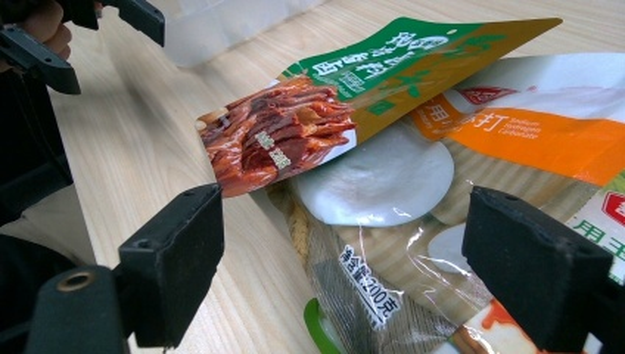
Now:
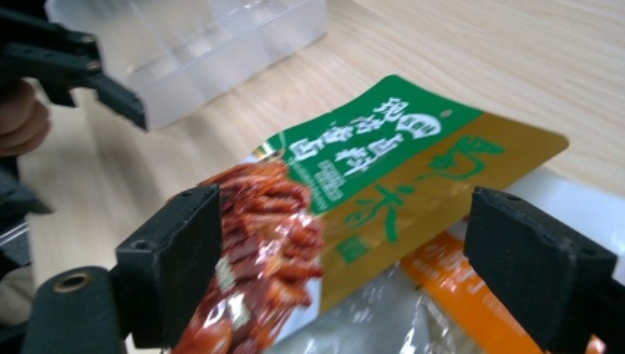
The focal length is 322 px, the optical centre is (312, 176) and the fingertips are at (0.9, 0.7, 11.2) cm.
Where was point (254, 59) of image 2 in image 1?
[273, 11]
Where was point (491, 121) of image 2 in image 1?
[492, 26]
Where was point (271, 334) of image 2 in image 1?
[315, 162]
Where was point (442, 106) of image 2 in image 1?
[448, 28]
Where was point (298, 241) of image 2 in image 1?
[330, 114]
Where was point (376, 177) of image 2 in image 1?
[394, 73]
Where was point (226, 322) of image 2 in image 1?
[271, 167]
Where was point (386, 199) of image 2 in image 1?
[406, 81]
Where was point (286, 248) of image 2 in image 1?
[319, 120]
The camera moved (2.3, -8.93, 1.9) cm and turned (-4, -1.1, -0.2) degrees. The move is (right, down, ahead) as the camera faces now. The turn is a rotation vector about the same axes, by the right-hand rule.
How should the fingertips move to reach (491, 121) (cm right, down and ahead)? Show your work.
Match in image 1: (492, 26)
Lens distortion: small
Without the rotation = (492, 26) rotated by (4, 1.1, 0.2) degrees = (508, -4)
Shift in y = -4 - 121 = -125 px
Pixels from centre = -4 - 176 = -180 px
Depth = (focal length * move down - pixels from centre * move ahead) / shift = (322 * (-8.93) - (-180) * 1.9) / (-125) = (-2875.46 - (-342)) / (-125) = -2533.46 / (-125) = 20.3 cm
Right of the camera = (x - centre x) * depth / focal length = (491 - 312) * 20.3 / 322 = 11.3 cm
Down from the camera = (y - centre y) * depth / focal length = (121 - 176) * 20.3 / 322 = -3.5 cm
From the fingertips = (right, down, depth) - fingertips = (11.3, -3.5, 20.3) - (0.9, 0.7, 11.2) = (10.4, -4.2, 9.1) cm
Between the fingers? no
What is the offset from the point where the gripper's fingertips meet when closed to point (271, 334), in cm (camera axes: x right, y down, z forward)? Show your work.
Match in image 1: (315, 162)
Lens distortion: small
Without the rotation = (315, 162) rotated by (4, 1.1, 0.2) degrees = (321, 139)
Shift in y = 139 - 334 = -195 px
Pixels from centre = 139 - 176 = -37 px
Depth = (focal length * move down - pixels from centre * move ahead) / shift = (322 * (-8.93) - (-37) * 1.9) / (-195) = (-2875.46 - (-70.3)) / (-195) = -2805.16 / (-195) = 14.4 cm
Right of the camera = (x - centre x) * depth / focal length = (271 - 312) * 14.4 / 322 = -1.8 cm
Down from the camera = (y - centre y) * depth / focal length = (334 - 176) * 14.4 / 322 = 7.1 cm
From the fingertips = (right, down, depth) - fingertips = (-1.8, 7.1, 14.4) - (0.9, 0.7, 11.2) = (-2.7, 6.4, 3.2) cm
Between the fingers? no
